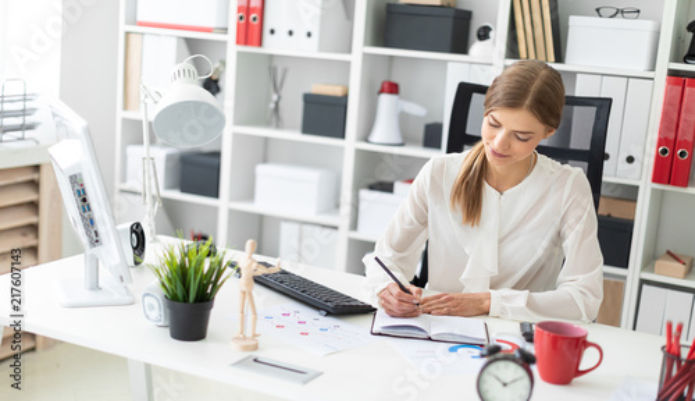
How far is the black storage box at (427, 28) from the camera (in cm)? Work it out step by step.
Endpoints: (384, 24), (469, 31)
Physical span: about 33.8 cm
Span in pixels = sqrt((469 - 384)^2 + (31 - 24)^2) = 85 px
Focal length: about 820 px
Depth = focal length * physical span / span in pixels = 820 * 33.8 / 85 = 326.1 cm
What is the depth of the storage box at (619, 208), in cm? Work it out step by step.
Endpoints: (598, 205), (635, 211)
Physical span: about 14.1 cm
Span in pixels = sqrt((635 - 598)^2 + (211 - 205)^2) = 37 px
Depth = focal length * physical span / span in pixels = 820 * 14.1 / 37 = 312.5 cm
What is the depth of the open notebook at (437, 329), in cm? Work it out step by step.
Endpoints: (372, 322), (488, 333)
Physical span: about 23.8 cm
Span in pixels = sqrt((488 - 372)^2 + (333 - 322)^2) = 117 px
Depth = focal length * physical span / span in pixels = 820 * 23.8 / 117 = 166.8 cm
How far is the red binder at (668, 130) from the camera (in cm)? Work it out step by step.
Endpoints: (676, 76), (659, 184)
Physical span: about 38.0 cm
Span in pixels = sqrt((676 - 659)^2 + (184 - 76)^2) = 109 px
Depth = focal length * physical span / span in pixels = 820 * 38.0 / 109 = 285.9 cm
